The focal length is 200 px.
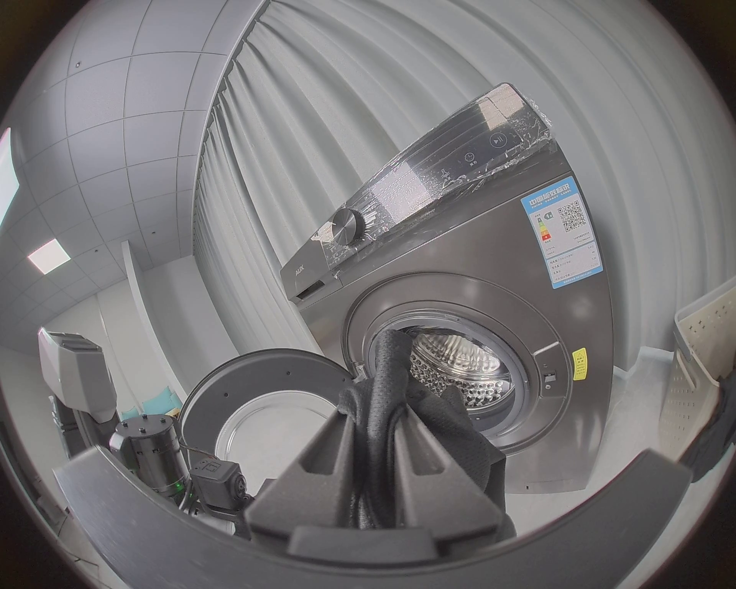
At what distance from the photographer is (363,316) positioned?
1.298 ft

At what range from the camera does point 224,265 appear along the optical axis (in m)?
2.035

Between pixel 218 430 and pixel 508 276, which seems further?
pixel 218 430

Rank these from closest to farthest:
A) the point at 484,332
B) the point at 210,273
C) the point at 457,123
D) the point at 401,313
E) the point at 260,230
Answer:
1. the point at 457,123
2. the point at 484,332
3. the point at 401,313
4. the point at 260,230
5. the point at 210,273

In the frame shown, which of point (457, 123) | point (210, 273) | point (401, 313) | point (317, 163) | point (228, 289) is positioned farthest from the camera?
point (210, 273)

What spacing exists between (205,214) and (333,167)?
235.4 cm

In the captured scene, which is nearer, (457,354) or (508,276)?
(508,276)

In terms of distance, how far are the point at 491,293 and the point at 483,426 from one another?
305mm

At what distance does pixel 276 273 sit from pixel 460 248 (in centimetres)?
127.2

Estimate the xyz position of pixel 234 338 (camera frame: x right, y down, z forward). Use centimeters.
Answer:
(-232.2, 75.4, 302.3)

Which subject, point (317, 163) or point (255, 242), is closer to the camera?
point (317, 163)

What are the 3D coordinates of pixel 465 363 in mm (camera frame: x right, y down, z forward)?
(312, 223, 585)

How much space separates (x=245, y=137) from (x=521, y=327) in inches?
66.71

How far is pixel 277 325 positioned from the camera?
161.7 centimetres

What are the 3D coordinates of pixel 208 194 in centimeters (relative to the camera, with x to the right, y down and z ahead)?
(-185.9, -116.5, 176.9)

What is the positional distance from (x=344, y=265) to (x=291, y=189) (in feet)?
2.897

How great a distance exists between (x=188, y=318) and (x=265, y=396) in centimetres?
406.5

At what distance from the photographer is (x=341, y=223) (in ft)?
1.011

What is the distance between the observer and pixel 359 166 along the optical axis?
0.769 metres

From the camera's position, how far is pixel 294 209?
3.285 feet

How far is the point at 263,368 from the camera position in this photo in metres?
0.353

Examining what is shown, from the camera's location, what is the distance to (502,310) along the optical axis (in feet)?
0.770

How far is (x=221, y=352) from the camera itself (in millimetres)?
3106
